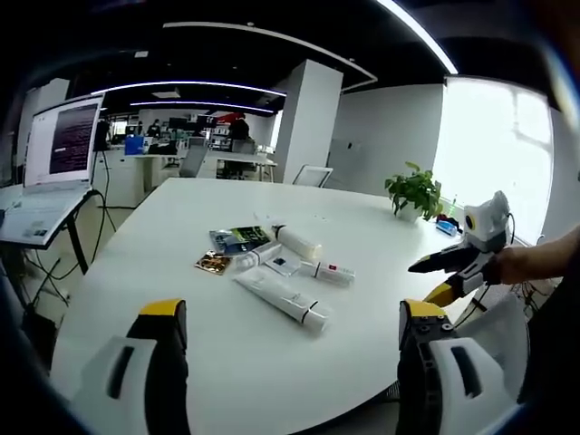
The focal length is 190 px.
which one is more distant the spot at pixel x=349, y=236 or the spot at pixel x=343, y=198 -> The spot at pixel x=343, y=198
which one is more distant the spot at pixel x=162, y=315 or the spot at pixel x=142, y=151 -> The spot at pixel x=142, y=151
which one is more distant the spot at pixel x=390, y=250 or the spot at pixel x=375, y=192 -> The spot at pixel x=375, y=192
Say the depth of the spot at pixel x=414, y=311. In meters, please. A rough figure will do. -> 0.08 meters
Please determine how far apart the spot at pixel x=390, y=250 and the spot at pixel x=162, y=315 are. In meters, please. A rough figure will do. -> 0.64 meters
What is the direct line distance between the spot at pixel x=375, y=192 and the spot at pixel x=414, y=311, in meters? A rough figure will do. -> 3.21 meters
